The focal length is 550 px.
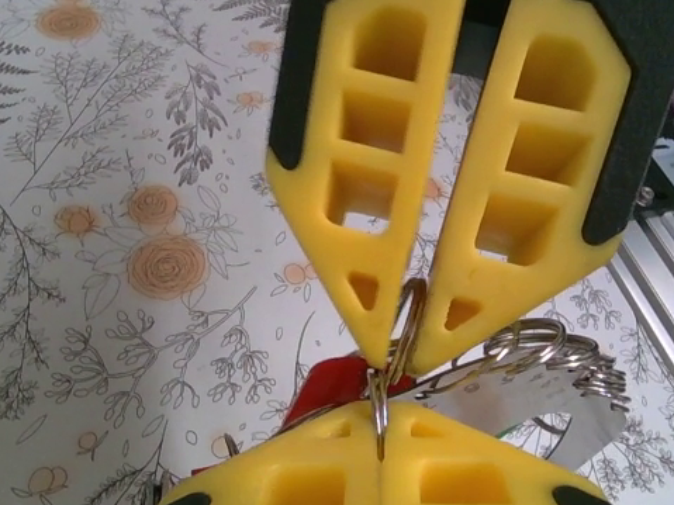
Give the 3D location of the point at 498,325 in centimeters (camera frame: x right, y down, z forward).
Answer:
(2.5, 1.1, 8.5)

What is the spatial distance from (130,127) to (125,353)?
0.15 m

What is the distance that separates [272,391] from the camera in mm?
259

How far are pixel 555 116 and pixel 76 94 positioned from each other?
1.120 feet

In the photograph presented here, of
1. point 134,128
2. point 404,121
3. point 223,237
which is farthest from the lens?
point 134,128

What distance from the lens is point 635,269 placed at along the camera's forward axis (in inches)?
13.15

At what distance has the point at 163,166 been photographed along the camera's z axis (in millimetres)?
324

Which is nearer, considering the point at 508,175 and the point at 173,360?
the point at 508,175

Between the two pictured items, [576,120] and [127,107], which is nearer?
[576,120]

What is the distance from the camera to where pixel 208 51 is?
38.9 centimetres

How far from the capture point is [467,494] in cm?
7.3

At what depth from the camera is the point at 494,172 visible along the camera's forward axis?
8.0cm

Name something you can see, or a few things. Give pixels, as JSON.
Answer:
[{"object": "keyring", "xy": [556, 355]}, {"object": "thin metal ring", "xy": [380, 408]}]

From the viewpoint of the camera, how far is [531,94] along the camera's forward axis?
88 millimetres

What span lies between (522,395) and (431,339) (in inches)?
1.56

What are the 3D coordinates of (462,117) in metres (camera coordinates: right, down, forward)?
(0.091, -0.098, 0.390)

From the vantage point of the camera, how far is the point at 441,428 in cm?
8.0

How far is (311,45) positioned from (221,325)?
0.21m
